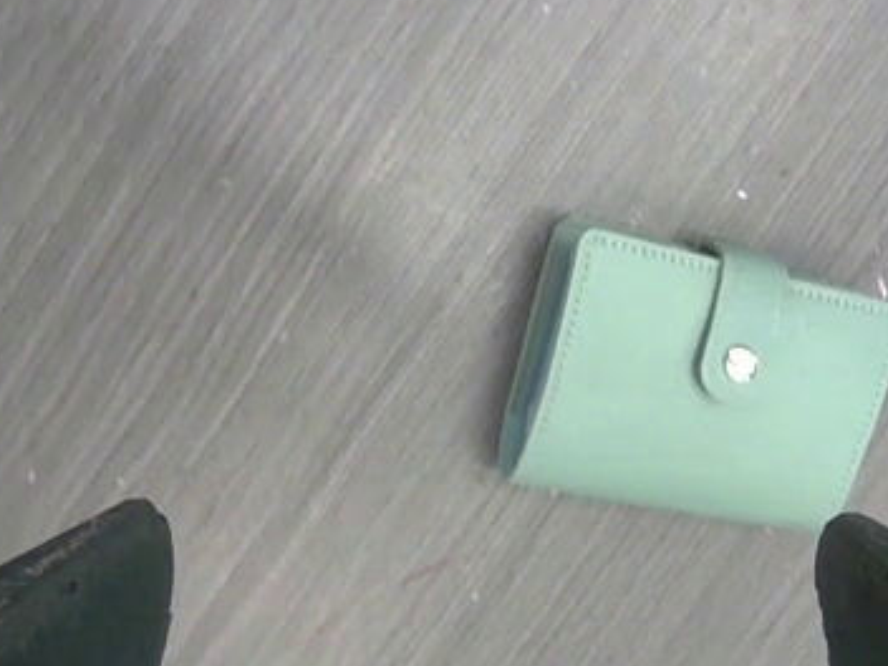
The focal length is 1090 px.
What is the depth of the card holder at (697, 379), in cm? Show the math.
True span ~ 10.8 cm
Edge pixels: (520, 345), (879, 416)
Span in pixels = sqrt((879 - 520)**2 + (416 - 345)**2) = 366 px
Depth = focal length * true span / span in pixels = 1090 * 10.8 / 366 = 32.2 cm
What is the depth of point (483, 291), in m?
0.305
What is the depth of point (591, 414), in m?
0.294
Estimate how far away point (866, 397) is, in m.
0.315
